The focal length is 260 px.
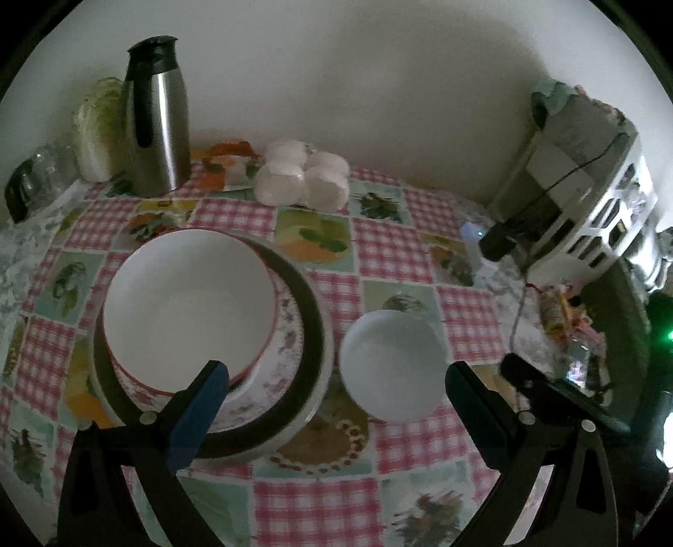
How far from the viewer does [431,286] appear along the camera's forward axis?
14.68 inches

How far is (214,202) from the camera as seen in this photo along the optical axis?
359 millimetres

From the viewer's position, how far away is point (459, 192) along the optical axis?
0.61 m

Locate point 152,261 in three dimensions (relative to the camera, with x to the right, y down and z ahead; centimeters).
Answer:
(-12.3, -1.8, 14.3)

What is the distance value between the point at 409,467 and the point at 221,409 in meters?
0.20

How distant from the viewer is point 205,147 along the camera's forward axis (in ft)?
1.53

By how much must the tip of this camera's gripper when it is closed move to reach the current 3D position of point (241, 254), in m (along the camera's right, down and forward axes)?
(-0.061, -0.057, 0.030)

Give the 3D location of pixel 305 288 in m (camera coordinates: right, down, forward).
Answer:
(-0.029, 0.000, 0.251)

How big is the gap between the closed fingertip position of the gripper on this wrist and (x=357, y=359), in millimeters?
128

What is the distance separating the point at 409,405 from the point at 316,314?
126 mm

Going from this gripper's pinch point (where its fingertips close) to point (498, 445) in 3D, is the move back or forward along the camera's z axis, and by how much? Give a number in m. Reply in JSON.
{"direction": "back", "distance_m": 0.071}

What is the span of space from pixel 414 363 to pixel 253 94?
0.55 meters

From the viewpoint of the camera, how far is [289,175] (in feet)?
1.11

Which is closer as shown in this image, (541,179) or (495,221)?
(541,179)

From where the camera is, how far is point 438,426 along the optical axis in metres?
0.25

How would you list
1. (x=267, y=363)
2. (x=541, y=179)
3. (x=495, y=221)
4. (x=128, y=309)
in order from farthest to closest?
(x=495, y=221), (x=541, y=179), (x=267, y=363), (x=128, y=309)

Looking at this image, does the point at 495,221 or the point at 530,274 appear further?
the point at 495,221

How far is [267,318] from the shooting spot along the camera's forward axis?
149mm

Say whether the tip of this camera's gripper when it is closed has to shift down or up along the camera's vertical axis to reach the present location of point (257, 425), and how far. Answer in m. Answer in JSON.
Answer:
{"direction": "down", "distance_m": 0.067}

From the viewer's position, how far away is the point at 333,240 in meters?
0.37

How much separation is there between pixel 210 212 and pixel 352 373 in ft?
0.99

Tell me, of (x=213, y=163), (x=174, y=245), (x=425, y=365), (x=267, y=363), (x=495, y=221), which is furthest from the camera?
(x=495, y=221)

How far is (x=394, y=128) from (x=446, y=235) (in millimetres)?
263

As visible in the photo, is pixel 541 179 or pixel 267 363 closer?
pixel 267 363

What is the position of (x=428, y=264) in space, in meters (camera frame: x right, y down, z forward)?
(0.150, -0.039, 0.395)

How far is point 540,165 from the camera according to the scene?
0.43 metres

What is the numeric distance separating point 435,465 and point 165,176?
1.846 feet
